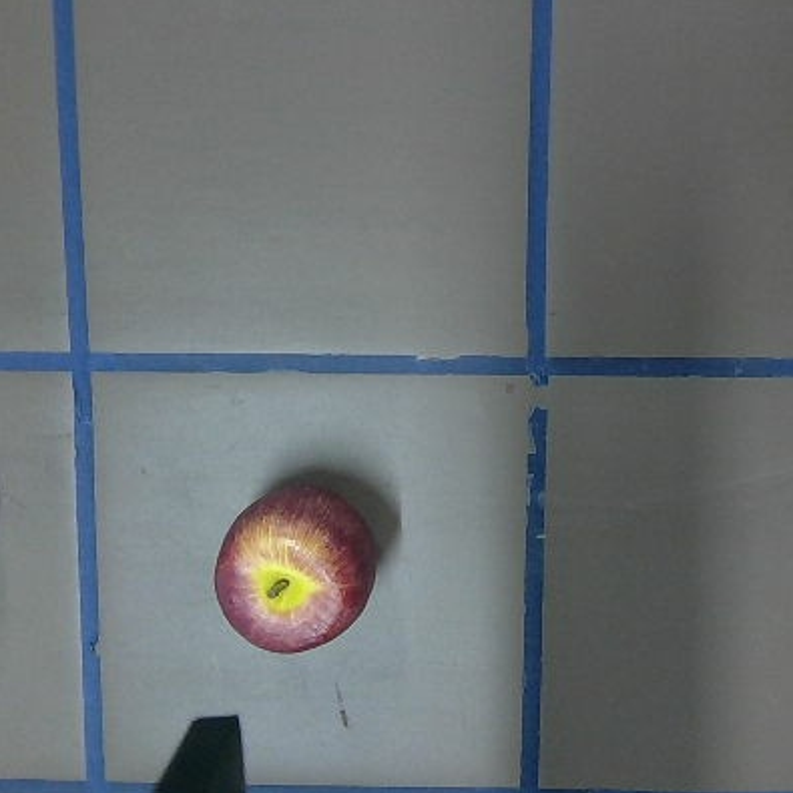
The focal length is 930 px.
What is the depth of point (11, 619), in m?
0.51
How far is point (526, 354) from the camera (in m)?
0.49
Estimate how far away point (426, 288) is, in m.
0.48
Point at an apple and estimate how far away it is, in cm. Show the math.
Pixel: (298, 553)
Endpoints: (235, 629), (355, 510)
Apparent size = √((355 - 235)² + (629 - 510)²) = 169 px
Real size ≈ 8.1 cm
Depth = focal length × real size / apparent size = 930 × 8.1 / 169 = 44.6 cm
